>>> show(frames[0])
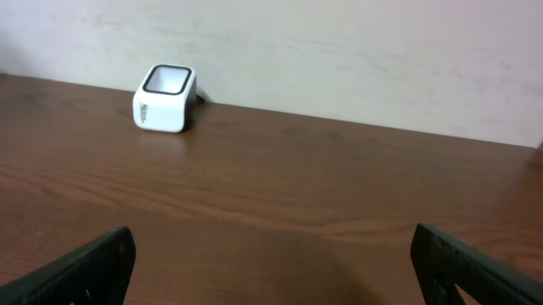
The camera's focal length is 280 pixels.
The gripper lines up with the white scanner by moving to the left.
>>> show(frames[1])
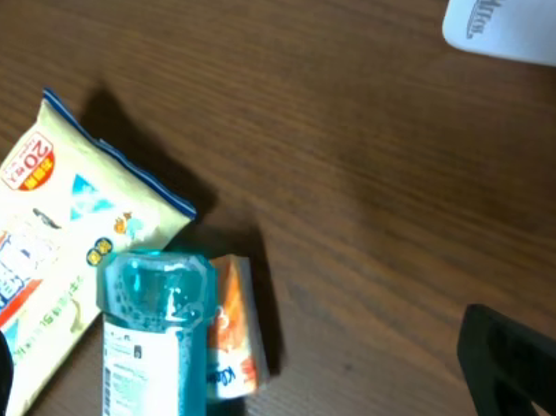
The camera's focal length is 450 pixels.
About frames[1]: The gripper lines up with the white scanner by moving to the right.
